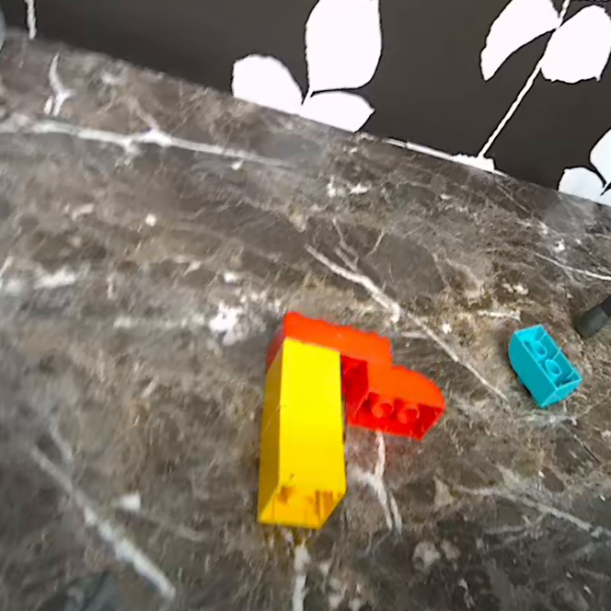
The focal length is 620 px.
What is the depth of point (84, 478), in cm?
26.2
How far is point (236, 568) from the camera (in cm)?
26.6
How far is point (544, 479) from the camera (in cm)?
38.4
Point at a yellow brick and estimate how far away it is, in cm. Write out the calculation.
Location: (305, 408)
Edges: (262, 432), (343, 435)
Apparent size = sqrt((343 - 262)**2 + (435 - 432)**2) = 81 px
Real size ~ 3.8 cm
Depth = focal length * real size / apparent size = 620 * 3.8 / 81 = 29.1 cm
